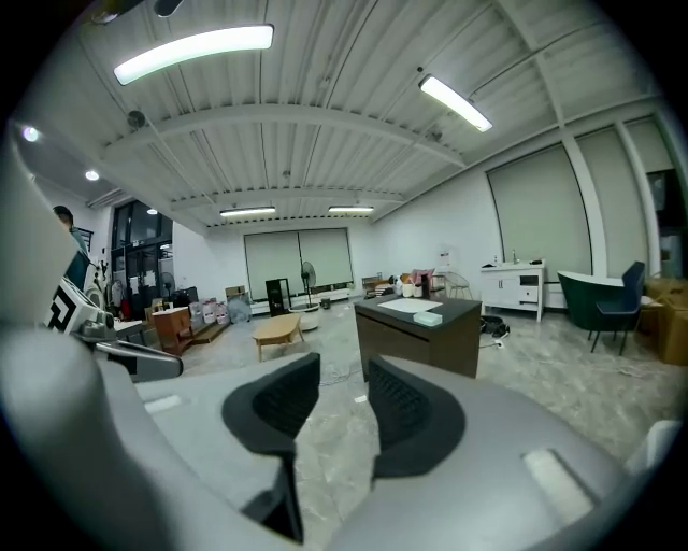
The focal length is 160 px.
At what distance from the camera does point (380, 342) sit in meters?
1.026

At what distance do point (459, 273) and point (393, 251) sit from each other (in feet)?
7.659

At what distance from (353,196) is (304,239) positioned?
2.379 m

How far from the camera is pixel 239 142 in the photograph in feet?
5.181

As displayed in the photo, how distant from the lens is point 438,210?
346.4 cm

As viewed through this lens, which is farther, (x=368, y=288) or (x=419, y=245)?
(x=368, y=288)

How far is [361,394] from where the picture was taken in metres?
1.189

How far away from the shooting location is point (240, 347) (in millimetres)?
2369

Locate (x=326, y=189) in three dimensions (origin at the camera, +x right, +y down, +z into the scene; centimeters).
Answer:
(-46.7, -193.1, 339.6)

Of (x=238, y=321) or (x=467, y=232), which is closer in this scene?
(x=467, y=232)

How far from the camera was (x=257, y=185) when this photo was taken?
274.0cm

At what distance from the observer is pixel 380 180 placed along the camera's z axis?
3.281m

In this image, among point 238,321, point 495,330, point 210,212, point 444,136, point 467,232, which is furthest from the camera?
point 238,321

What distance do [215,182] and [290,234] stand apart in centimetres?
299.1

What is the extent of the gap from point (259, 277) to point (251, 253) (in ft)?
2.628

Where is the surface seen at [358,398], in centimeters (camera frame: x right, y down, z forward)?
(9.4, 100.7, 114.3)

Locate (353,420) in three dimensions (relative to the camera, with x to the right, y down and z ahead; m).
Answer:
(0.043, 1.019, 0.922)

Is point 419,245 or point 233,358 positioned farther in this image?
point 419,245

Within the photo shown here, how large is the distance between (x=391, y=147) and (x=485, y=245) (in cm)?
250.2

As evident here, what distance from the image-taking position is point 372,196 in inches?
150.17

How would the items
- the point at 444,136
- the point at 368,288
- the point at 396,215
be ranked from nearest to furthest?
the point at 444,136
the point at 396,215
the point at 368,288

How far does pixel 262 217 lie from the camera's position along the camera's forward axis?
14.539 feet

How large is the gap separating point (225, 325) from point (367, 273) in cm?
477.0
